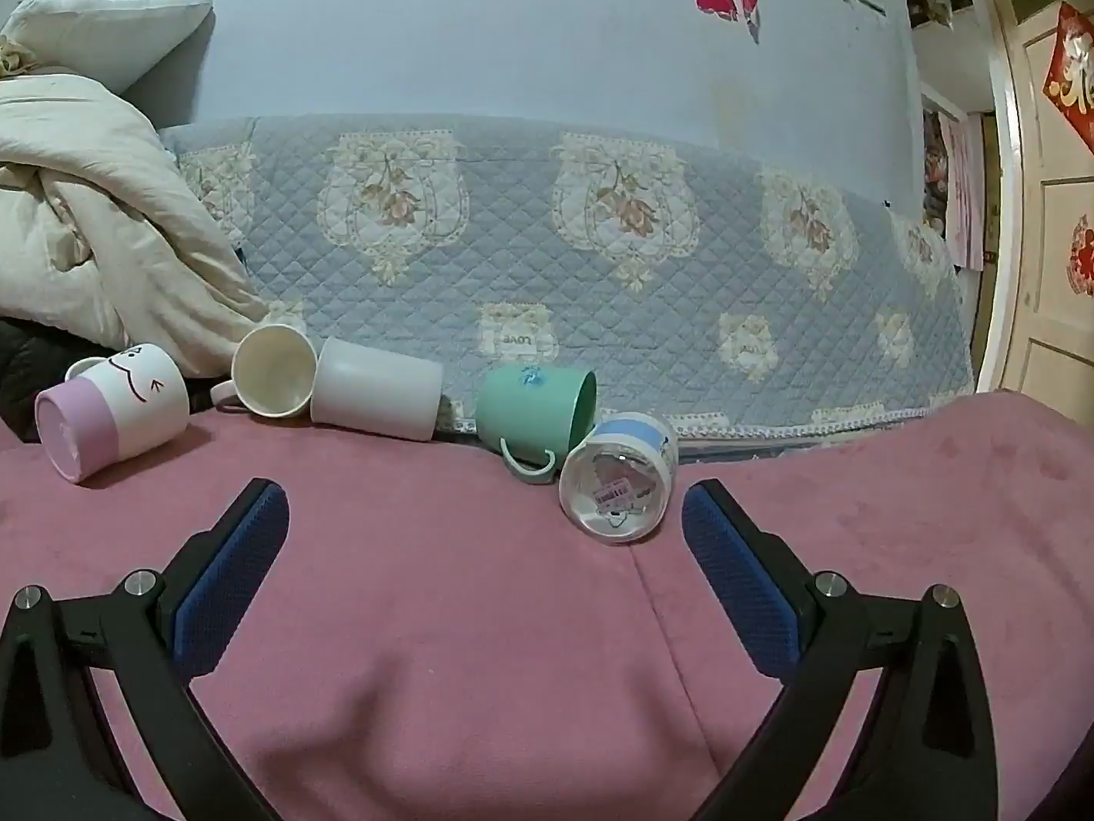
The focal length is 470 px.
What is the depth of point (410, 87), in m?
0.62
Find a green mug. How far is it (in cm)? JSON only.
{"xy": [535, 410], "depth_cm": 38.1}
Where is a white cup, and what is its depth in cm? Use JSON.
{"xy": [369, 390], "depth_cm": 39.4}
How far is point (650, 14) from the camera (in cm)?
57.9
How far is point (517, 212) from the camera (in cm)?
55.1
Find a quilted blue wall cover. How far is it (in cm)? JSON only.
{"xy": [741, 299], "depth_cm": 53.8}
